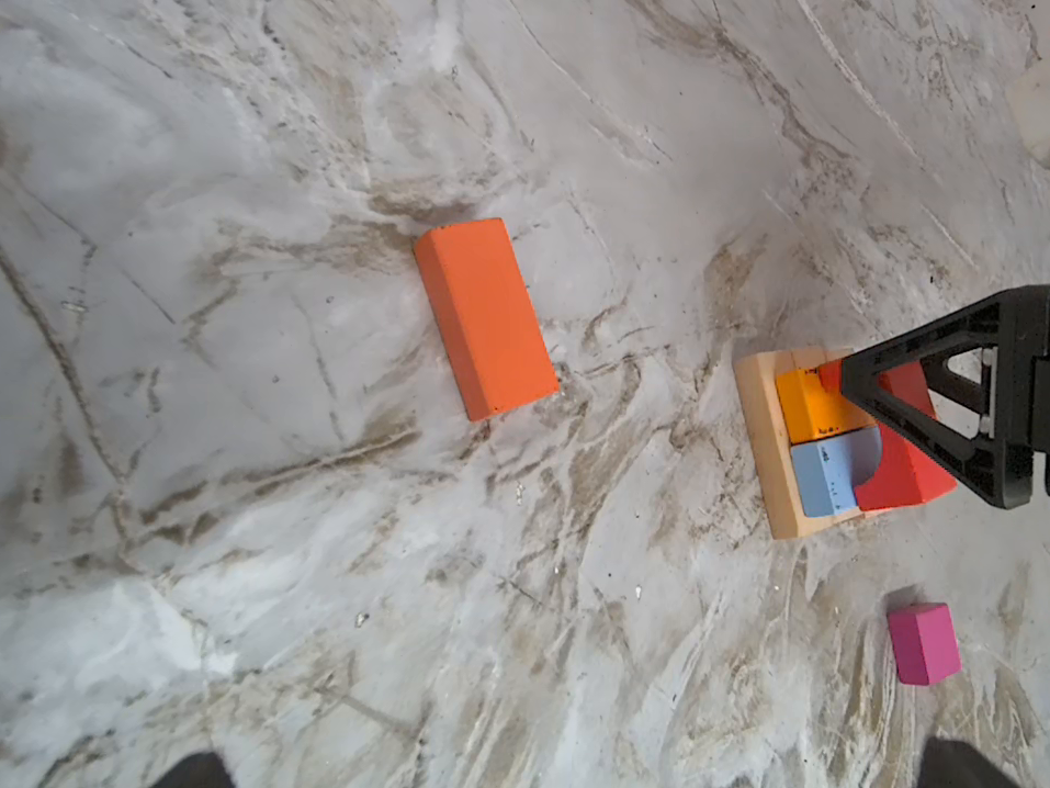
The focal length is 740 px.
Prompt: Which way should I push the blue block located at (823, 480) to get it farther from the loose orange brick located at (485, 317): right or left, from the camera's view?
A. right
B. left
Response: A

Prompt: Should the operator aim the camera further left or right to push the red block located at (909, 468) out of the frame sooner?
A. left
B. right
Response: A

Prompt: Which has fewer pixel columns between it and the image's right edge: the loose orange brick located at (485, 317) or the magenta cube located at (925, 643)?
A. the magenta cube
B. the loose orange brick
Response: A

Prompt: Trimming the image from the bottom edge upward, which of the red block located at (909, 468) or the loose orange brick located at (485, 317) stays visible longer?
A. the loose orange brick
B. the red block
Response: A

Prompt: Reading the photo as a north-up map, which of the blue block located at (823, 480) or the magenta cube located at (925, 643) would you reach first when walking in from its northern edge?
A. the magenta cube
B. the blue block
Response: B

